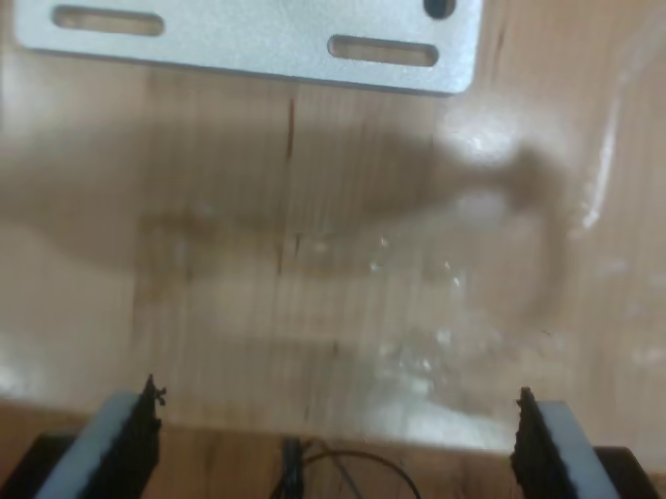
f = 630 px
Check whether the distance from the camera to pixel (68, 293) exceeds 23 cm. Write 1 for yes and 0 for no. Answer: 0
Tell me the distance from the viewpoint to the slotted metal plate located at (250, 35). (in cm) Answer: 16.1 cm
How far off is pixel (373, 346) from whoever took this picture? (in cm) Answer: 18.1 cm
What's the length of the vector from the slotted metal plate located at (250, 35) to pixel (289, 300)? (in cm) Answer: 7.1 cm
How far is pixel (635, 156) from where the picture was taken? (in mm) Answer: 171 mm
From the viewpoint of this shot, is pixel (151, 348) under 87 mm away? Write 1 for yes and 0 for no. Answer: 0
